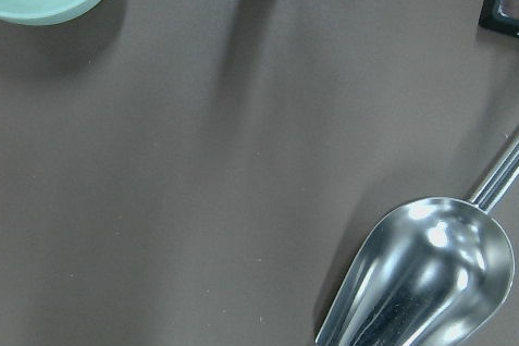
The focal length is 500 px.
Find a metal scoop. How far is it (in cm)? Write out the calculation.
Location: (418, 298)
Edges: (411, 201), (502, 303)
Span in the image = sqrt((502 - 411)^2 + (303 - 201)^2) = 137 px
Physical span ≈ 9.2 cm
Distance from the camera = focal length * physical span / span in the image = 500 * 9.2 / 137 = 33.6 cm
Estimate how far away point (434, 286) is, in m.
0.346
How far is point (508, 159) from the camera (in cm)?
36.8
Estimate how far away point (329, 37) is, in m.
0.369
